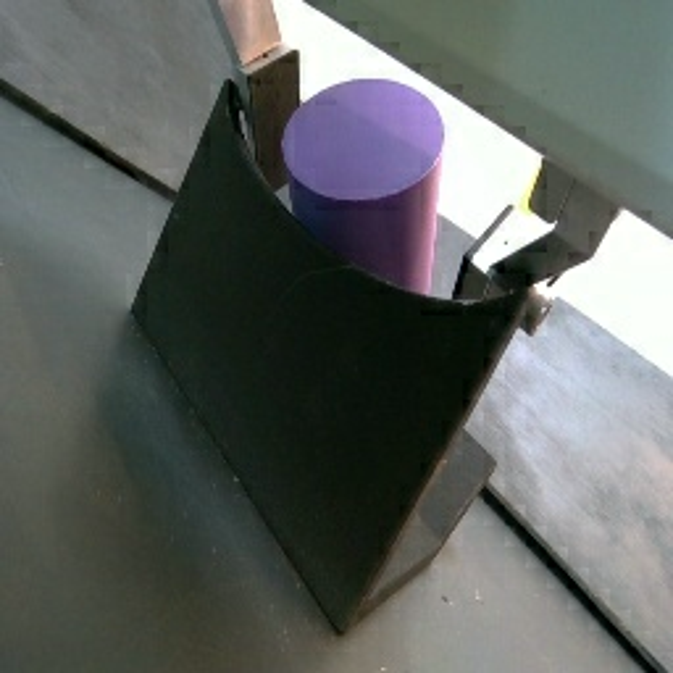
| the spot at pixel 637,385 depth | 0.350 metres |
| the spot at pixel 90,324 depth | 0.133 metres |
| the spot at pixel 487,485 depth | 0.297 metres |
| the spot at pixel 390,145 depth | 0.121 metres |
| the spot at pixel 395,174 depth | 0.115 metres |
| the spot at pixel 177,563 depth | 0.085 metres |
